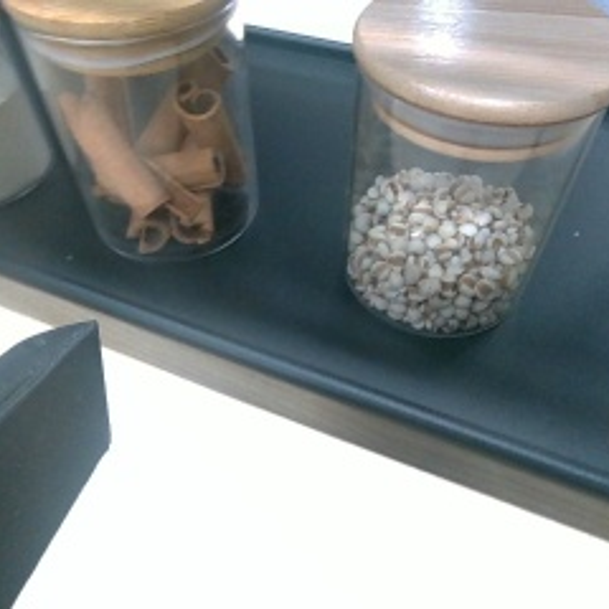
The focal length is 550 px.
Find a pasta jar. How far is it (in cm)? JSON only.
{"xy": [138, 67], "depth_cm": 14.8}
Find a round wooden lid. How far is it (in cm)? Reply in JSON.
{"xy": [493, 62], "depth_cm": 12.5}
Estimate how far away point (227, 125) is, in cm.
17.9
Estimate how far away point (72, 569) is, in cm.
15.0
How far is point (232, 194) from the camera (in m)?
0.198
